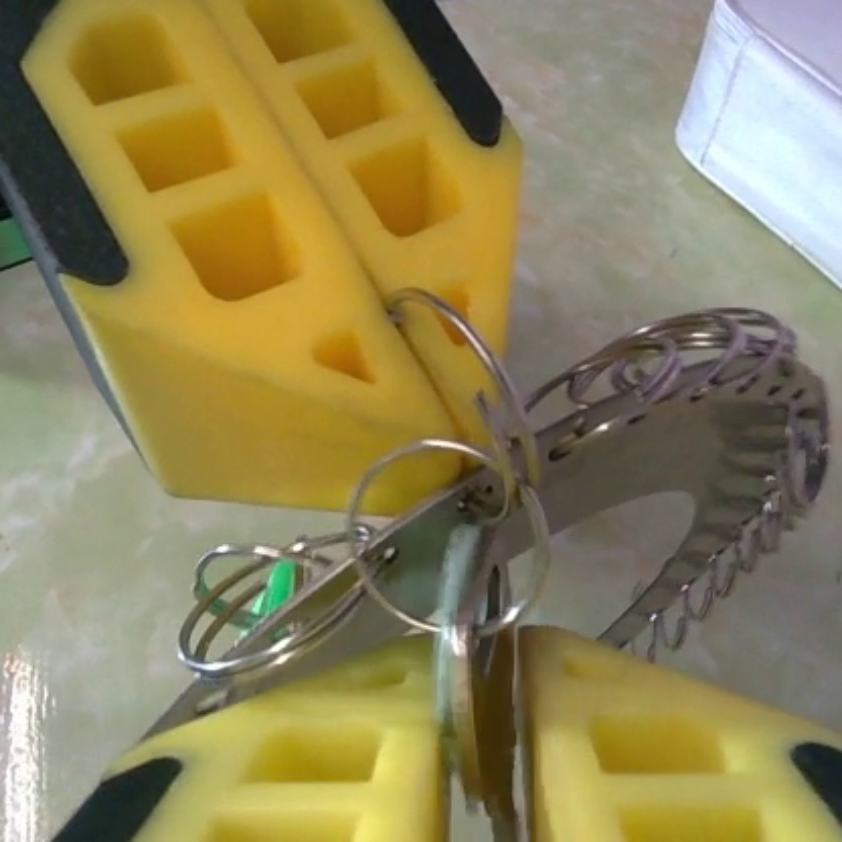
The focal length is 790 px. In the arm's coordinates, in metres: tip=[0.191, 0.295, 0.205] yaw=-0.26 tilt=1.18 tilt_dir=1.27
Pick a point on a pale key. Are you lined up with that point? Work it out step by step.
Pale key: at (460, 632)
Spot straight below the gripper: (485, 666)
Offset right in the picture ≈ -0.004 m
Offset up in the picture ≈ -0.005 m (measured parallel to the ground, though from here the point appears above the landing spot)
Picture right, in the arm's axes = (cos(yaw), sin(yaw)) = (cos(-0.26), sin(-0.26)) = (0.966, -0.257)
Picture up, in the arm's axes = (-sin(yaw), cos(yaw)) = (0.257, 0.966)
Move = offset right × picture right + offset up × picture up = -0.004 × (0.966, -0.257) + (-0.005) × (0.257, 0.966) = (-0.005, -0.004) m
Goal = tip + move = (0.191, 0.295) + (-0.005, -0.004) = (0.186, 0.291) m
Distance to move = √((-0.005)² + (-0.004)²) = 0.006 m
Lined up (within 0.02 m)? 0.006 < 0.02, so yes
